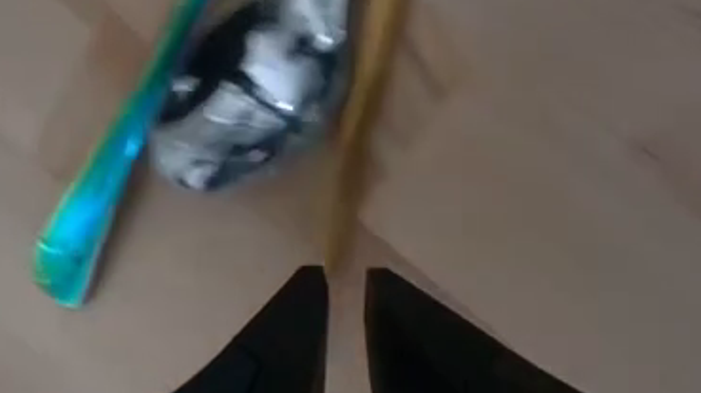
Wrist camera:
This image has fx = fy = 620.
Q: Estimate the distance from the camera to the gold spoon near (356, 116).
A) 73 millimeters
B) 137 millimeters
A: B) 137 millimeters
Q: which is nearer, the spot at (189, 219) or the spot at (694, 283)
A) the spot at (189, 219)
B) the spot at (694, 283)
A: B) the spot at (694, 283)
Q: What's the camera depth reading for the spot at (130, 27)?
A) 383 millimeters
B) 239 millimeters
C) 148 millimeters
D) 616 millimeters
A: C) 148 millimeters
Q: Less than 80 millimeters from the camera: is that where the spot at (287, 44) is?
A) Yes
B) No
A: B) No
